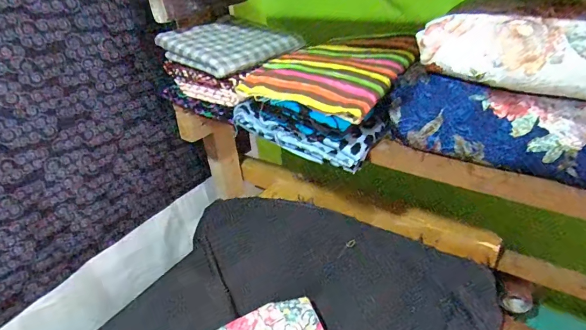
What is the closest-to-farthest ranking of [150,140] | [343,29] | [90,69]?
[90,69], [150,140], [343,29]

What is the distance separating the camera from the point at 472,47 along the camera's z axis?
411 millimetres

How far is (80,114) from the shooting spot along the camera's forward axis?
2.072 ft

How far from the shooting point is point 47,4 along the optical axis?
55.9 cm

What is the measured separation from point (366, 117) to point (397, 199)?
0.244 metres

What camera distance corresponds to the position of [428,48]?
0.433 m

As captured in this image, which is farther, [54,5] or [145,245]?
[145,245]

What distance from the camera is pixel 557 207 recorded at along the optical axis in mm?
406

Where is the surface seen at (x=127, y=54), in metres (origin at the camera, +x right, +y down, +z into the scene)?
(-0.291, -0.194, 0.670)

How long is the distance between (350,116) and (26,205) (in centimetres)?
51.5

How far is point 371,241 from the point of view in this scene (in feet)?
2.112

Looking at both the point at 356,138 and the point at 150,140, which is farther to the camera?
the point at 150,140

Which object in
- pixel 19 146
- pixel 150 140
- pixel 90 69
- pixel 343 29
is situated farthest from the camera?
pixel 343 29

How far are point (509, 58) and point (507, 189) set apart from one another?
0.474 ft

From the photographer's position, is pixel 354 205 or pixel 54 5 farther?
pixel 354 205

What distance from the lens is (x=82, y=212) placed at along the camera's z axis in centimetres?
67.2

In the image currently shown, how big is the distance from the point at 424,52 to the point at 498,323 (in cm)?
38.1

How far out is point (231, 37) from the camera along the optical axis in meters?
0.639

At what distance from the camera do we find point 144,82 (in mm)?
704

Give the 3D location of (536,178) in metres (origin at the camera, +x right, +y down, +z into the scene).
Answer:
(0.263, 0.015, 0.412)

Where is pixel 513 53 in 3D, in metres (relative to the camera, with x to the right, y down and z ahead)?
(0.227, -0.115, 0.394)

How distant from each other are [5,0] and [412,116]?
561mm

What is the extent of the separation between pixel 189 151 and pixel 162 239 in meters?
0.200
